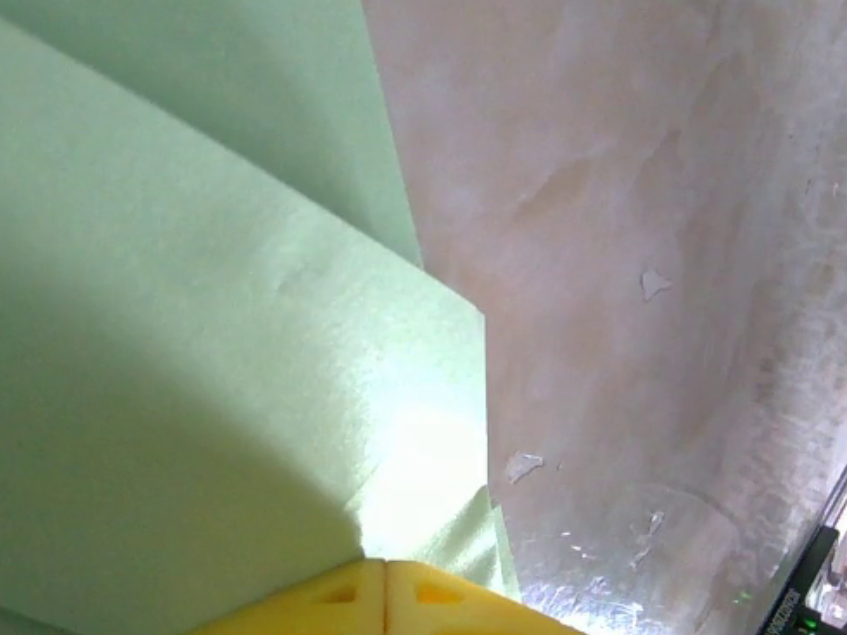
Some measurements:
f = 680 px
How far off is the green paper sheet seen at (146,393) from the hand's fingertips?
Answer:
4.9 centimetres
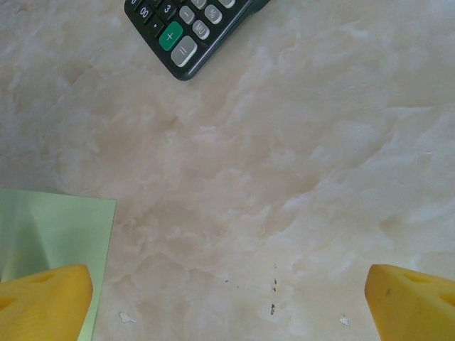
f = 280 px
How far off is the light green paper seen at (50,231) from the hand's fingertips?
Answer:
23.5 centimetres
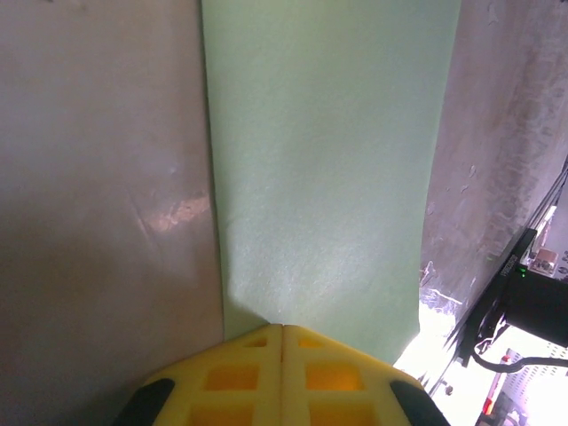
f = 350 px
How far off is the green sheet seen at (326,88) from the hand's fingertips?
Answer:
6.5 centimetres
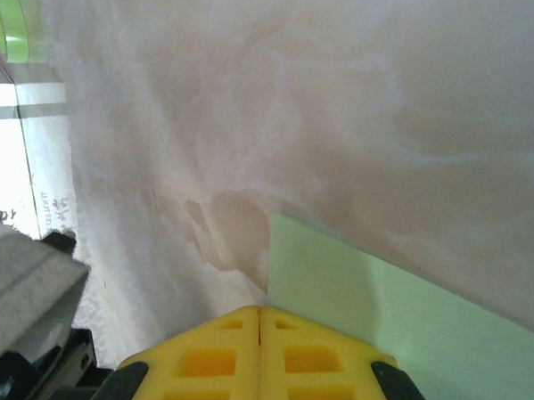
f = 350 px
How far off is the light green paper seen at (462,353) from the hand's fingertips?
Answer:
5.0 centimetres
